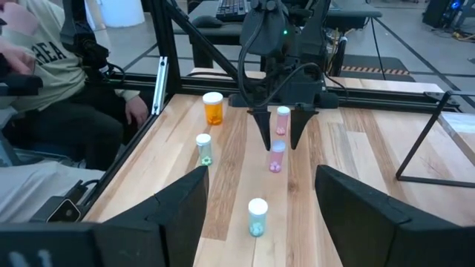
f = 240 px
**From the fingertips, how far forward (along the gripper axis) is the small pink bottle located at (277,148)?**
~287 millimeters

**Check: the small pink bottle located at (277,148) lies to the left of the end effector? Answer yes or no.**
no

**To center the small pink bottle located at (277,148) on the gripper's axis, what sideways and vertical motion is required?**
right by 53 millimeters; down by 115 millimeters

